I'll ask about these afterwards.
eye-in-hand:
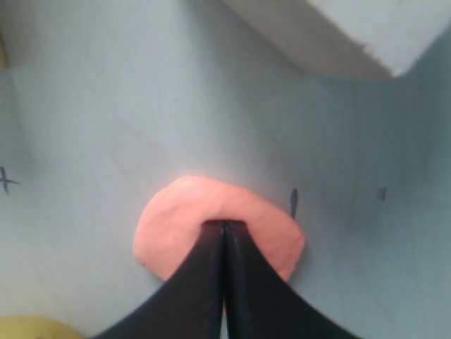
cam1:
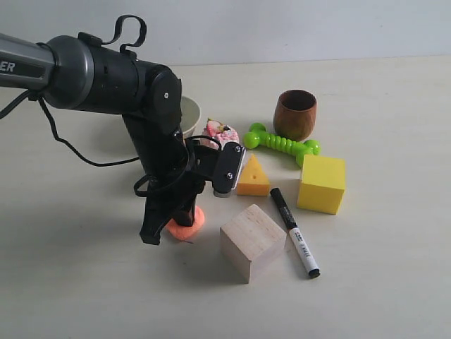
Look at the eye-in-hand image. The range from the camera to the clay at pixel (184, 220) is 111 mm.
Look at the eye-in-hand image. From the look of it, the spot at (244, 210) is 111 mm from the camera.
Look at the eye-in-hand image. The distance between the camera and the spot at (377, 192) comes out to 117 mm.
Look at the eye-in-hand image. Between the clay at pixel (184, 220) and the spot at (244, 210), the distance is 19 mm.
